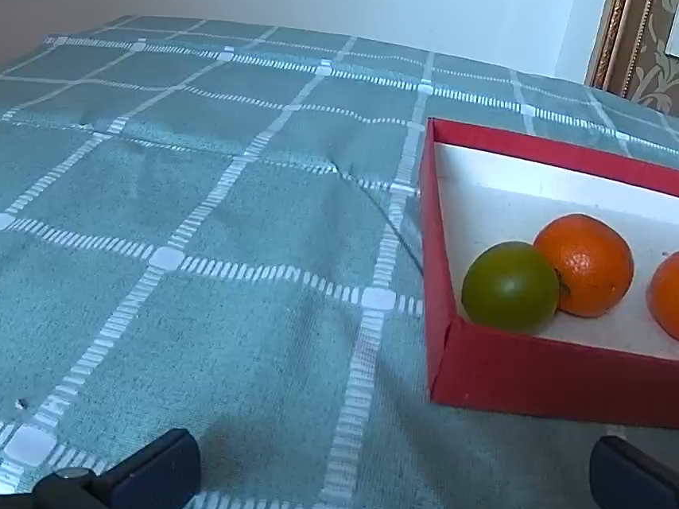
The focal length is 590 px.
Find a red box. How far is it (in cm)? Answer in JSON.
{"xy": [502, 185], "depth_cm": 33.1}
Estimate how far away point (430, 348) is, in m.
0.196
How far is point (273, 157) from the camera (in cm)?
31.8
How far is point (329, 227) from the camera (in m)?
0.266
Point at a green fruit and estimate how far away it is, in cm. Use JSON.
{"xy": [511, 282], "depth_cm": 20.4}
